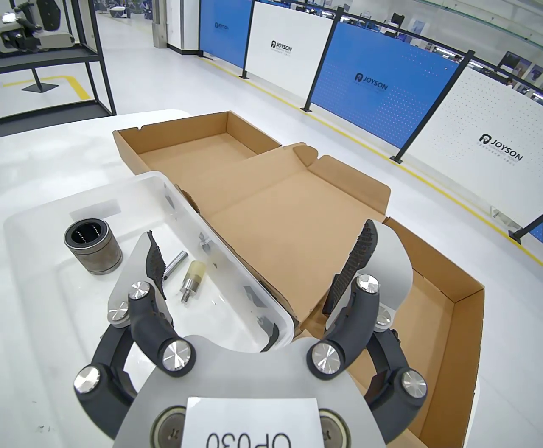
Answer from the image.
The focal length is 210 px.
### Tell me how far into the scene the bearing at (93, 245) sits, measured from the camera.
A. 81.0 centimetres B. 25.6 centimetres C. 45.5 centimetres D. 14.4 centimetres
B. 25.6 centimetres

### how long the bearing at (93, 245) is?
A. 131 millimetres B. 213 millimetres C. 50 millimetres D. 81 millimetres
D. 81 millimetres

